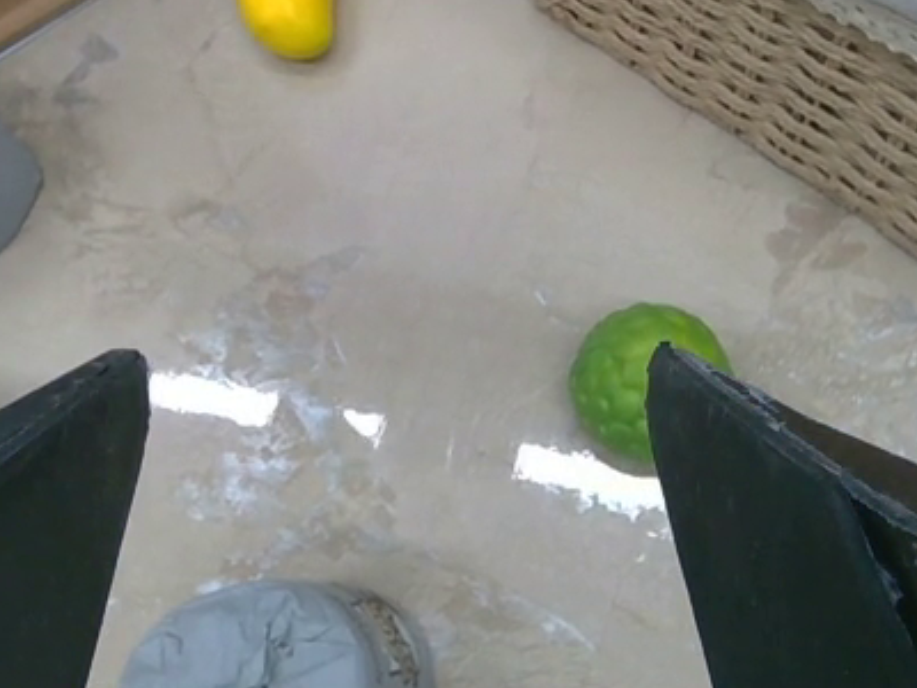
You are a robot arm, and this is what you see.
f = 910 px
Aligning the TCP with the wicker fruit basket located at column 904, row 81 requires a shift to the right.
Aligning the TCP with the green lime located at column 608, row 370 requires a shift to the right.
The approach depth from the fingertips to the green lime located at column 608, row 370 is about 13.8 centimeters.
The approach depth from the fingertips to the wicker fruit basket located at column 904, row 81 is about 21.1 centimeters.
